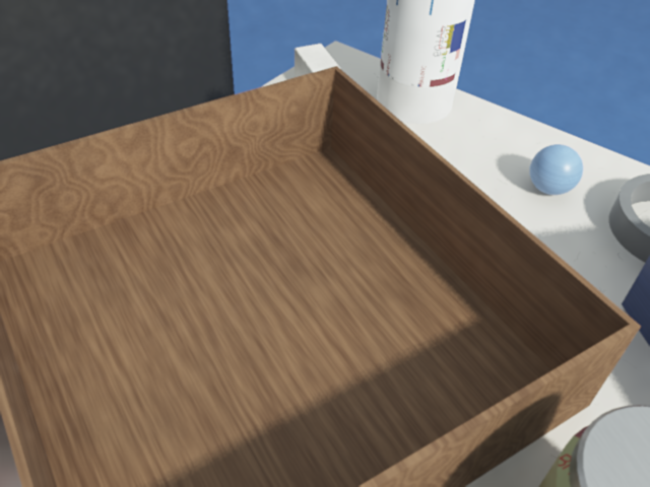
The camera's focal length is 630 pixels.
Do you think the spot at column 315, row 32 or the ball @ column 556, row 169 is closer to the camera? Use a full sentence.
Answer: Depth-wise, of the spot at column 315, row 32 and the ball @ column 556, row 169, the nearer is the ball @ column 556, row 169.
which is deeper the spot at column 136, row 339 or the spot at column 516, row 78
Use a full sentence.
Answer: Of the spot at column 136, row 339 and the spot at column 516, row 78, the one sitting further away is the spot at column 516, row 78.
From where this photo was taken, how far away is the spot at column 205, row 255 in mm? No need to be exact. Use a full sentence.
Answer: From the lens, the spot at column 205, row 255 is about 476 millimeters away.
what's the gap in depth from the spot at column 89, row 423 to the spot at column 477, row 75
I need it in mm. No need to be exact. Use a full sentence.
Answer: Measured from the camera, the spot at column 477, row 75 sits behind the spot at column 89, row 423 by 2076 millimeters.
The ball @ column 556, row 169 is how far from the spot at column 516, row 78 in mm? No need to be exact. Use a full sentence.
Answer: The spot at column 516, row 78 and the ball @ column 556, row 169 sit about 2091 millimeters from each other.
